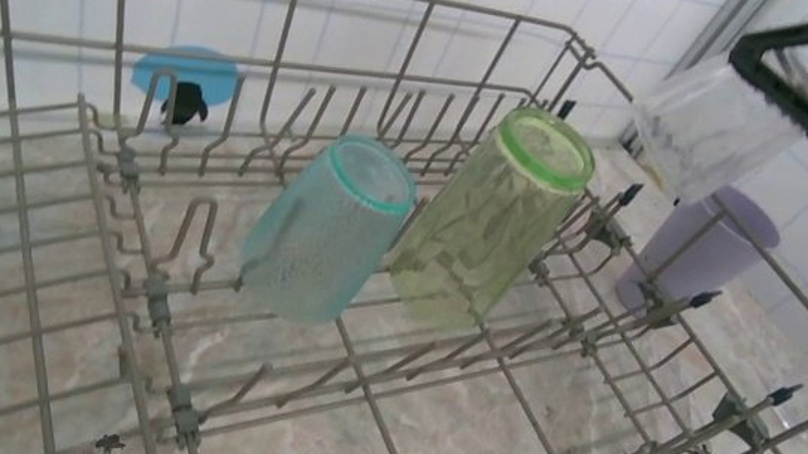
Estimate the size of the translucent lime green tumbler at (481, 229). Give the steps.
Actual span ≈ 15.6 cm
Edges: (412, 313), (568, 126)
Span in the image = √((568 - 412)² + (313 - 126)²) = 244 px
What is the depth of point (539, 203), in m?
0.328
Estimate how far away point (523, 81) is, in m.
0.679
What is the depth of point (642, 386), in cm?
51.0
